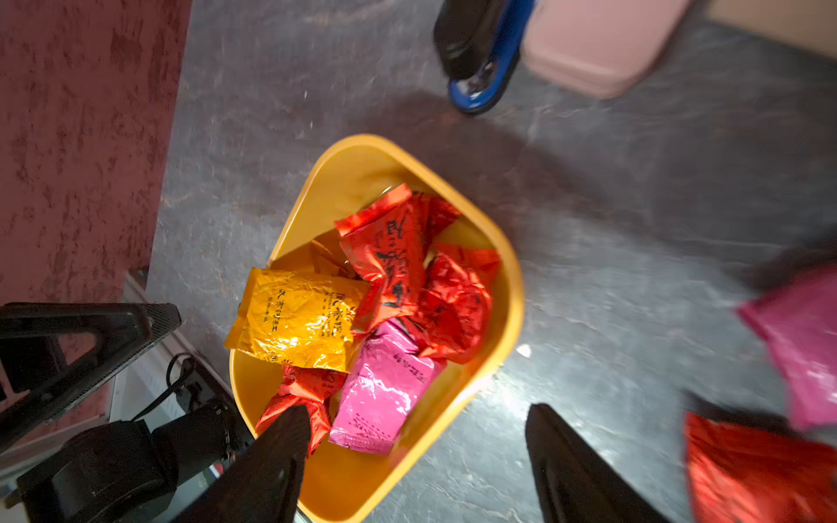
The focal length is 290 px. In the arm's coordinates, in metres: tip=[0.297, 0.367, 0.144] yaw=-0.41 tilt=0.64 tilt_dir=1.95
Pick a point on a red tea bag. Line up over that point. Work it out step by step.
Red tea bag: pixel (449, 322)
Where the gripper would land: (478, 355)
Gap right in the picture ≈ -0.024 m
Gap up in the picture ≈ 0.012 m
Picture right, in the arm's axes = (cos(yaw), sin(yaw)) = (cos(-0.41), sin(-0.41)) = (0.917, -0.399)
Picture up, in the arm's axes = (-sin(yaw), cos(yaw)) = (0.399, 0.917)
Move = gap right * picture right + gap up * picture up = -0.024 * (0.917, -0.399) + 0.012 * (0.399, 0.917) = (-0.017, 0.021) m
New position = tip + move = (0.297, 0.367) + (-0.017, 0.021) = (0.280, 0.388) m
Length of the move = sqrt((-0.017)^2 + 0.021^2) = 0.027 m
Lined up before moving (within 0.02 m)? 0.027 >= 0.02, so no
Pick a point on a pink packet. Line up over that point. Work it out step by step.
Pink packet: pixel (390, 378)
Where the gripper would land: (478, 355)
Gap right in the picture ≈ -0.066 m
Gap up in the picture ≈ -0.030 m
Picture right, in the arm's axes = (cos(yaw), sin(yaw)) = (cos(-0.41), sin(-0.41)) = (0.917, -0.399)
Picture up, in the arm's axes = (-sin(yaw), cos(yaw)) = (0.399, 0.917)
Move = gap right * picture right + gap up * picture up = -0.066 * (0.917, -0.399) + (-0.030) * (0.399, 0.917) = (-0.072, -0.001) m
New position = tip + move = (0.297, 0.367) + (-0.072, -0.001) = (0.225, 0.366) m
Length of the move = sqrt((-0.072)^2 + (-0.001)^2) = 0.072 m
Lined up before moving (within 0.02 m)? 0.072 >= 0.02, so no
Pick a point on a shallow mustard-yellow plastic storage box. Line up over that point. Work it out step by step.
Shallow mustard-yellow plastic storage box: pixel (350, 478)
Where the gripper would land: (478, 355)
Gap right in the picture ≈ -0.110 m
Gap up in the picture ≈ -0.118 m
Picture right, in the arm's axes = (cos(yaw), sin(yaw)) = (cos(-0.41), sin(-0.41)) = (0.917, -0.399)
Picture up, in the arm's axes = (-sin(yaw), cos(yaw)) = (0.399, 0.917)
Move = gap right * picture right + gap up * picture up = -0.110 * (0.917, -0.399) + (-0.118) * (0.399, 0.917) = (-0.148, -0.064) m
New position = tip + move = (0.297, 0.367) + (-0.148, -0.064) = (0.149, 0.303) m
Length of the move = sqrt((-0.148)^2 + (-0.064)^2) = 0.161 m
Lined up before moving (within 0.02 m)? 0.161 >= 0.02, so no
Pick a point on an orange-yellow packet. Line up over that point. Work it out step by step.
Orange-yellow packet: pixel (292, 327)
Where the gripper would land: (478, 355)
Gap right in the picture ≈ -0.120 m
Gap up in the picture ≈ 0.005 m
Picture right, in the arm's axes = (cos(yaw), sin(yaw)) = (cos(-0.41), sin(-0.41)) = (0.917, -0.399)
Picture up, in the arm's axes = (-sin(yaw), cos(yaw)) = (0.399, 0.917)
Move = gap right * picture right + gap up * picture up = -0.120 * (0.917, -0.399) + 0.005 * (0.399, 0.917) = (-0.108, 0.052) m
New position = tip + move = (0.297, 0.367) + (-0.108, 0.052) = (0.189, 0.419) m
Length of the move = sqrt((-0.108)^2 + 0.052^2) = 0.120 m
Lined up before moving (within 0.02 m)? 0.120 >= 0.02, so no
